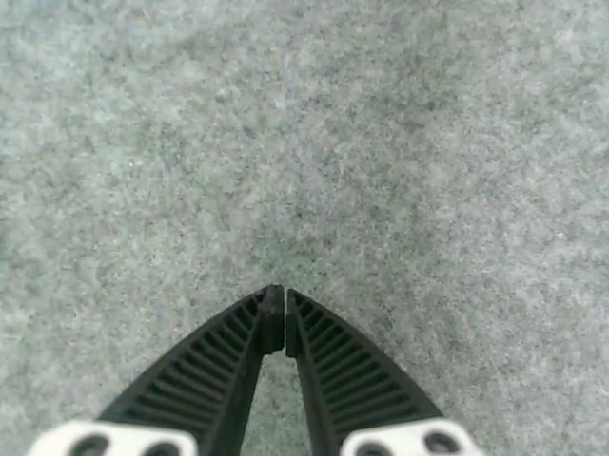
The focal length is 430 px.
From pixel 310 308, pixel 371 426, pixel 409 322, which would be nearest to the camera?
pixel 371 426

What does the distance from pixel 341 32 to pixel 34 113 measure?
0.107 meters

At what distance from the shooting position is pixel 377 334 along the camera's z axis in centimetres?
13.9

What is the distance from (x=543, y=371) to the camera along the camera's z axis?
138 mm

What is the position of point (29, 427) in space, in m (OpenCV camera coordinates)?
(-0.090, 0.063, 0.135)

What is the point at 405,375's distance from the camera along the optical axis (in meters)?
0.090

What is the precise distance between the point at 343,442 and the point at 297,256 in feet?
0.240

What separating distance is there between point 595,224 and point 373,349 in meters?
0.096

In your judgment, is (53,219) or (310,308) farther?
(53,219)

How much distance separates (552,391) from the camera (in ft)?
0.451

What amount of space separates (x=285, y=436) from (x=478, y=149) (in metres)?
0.112

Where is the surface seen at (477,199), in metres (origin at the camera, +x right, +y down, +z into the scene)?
(0.054, -0.010, 0.143)

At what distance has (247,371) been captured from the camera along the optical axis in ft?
0.320

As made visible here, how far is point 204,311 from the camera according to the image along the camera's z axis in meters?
0.139

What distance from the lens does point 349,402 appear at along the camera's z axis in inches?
3.30

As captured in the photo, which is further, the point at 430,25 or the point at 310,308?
the point at 430,25

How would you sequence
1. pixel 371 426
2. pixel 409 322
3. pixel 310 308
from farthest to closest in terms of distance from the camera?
pixel 409 322
pixel 310 308
pixel 371 426

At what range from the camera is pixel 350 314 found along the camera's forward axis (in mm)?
139

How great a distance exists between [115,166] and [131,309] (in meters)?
0.047

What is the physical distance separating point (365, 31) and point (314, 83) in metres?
0.026

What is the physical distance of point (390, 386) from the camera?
8.9 centimetres

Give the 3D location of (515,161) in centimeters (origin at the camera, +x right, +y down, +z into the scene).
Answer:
(6.8, -2.2, 14.5)
